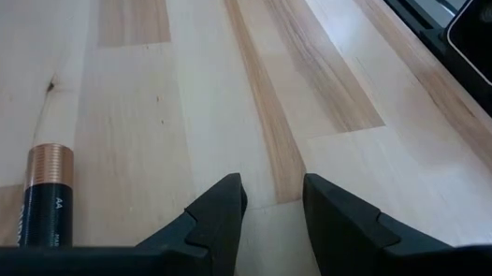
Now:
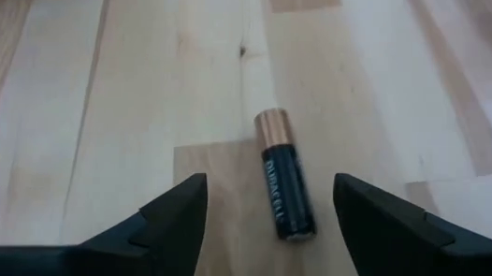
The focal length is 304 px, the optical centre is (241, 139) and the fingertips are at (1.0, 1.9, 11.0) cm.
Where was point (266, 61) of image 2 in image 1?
[75, 96]
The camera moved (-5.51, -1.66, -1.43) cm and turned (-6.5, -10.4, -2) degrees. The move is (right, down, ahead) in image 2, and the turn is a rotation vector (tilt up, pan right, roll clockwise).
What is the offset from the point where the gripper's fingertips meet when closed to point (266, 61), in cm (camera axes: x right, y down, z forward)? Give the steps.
In image 1: (75, 96)
Lens distortion: small
With the camera's turn undone = (75, 96) rotated by (6.5, 10.4, 2) degrees = (140, 60)
Parallax in x = 140 - 266 = -126 px
Pixels from centre = 140 - 241 = -101 px
Depth = (focal length · move right - pixels from centre · move ahead) / parallax = (304 · (-5.51) - (-101) · (-1.43)) / (-126) = (-1675.04 - 144.43) / (-126) = -1819.47 / (-126) = 14.4 cm
Right of the camera = (x - centre x) · depth / focal length = (266 - 241) · 14.4 / 304 = 1.2 cm
Down from the camera = (y - centre y) · depth / focal length = (61 - 139) · 14.4 / 304 = -3.7 cm
Offset = (right, down, depth) - fingertips = (1.2, -3.7, 14.4) - (1.0, 1.9, 11.0) = (0.2, -5.6, 3.4) cm
If I closed now, would that point be between the fingertips? no
